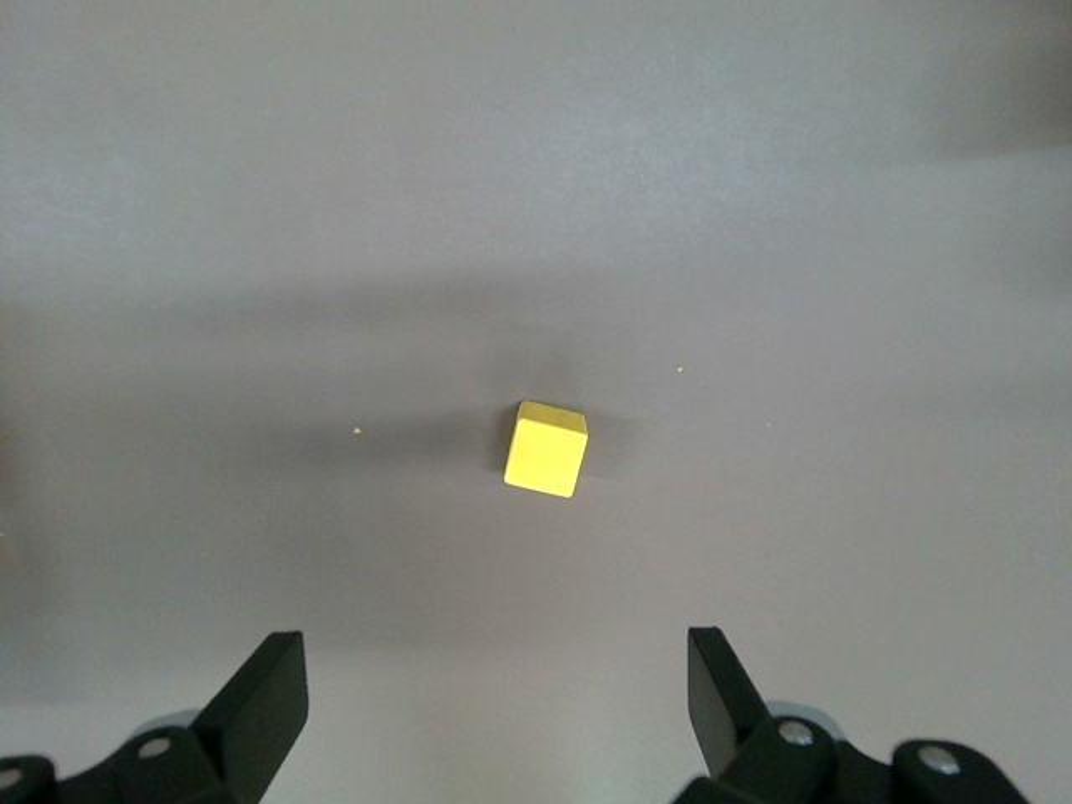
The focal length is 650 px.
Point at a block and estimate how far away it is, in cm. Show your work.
Location: (548, 443)
Edge pixels: (537, 489), (557, 409)
Size in the image = sqrt((557 - 537)**2 + (489 - 409)**2) = 82 px
True size ~ 5.9 cm
Depth = focal length * true size / size in the image = 650 * 5.9 / 82 = 46.8 cm
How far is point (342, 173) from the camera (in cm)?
45.0
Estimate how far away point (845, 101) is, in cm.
43.3
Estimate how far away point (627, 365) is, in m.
0.486
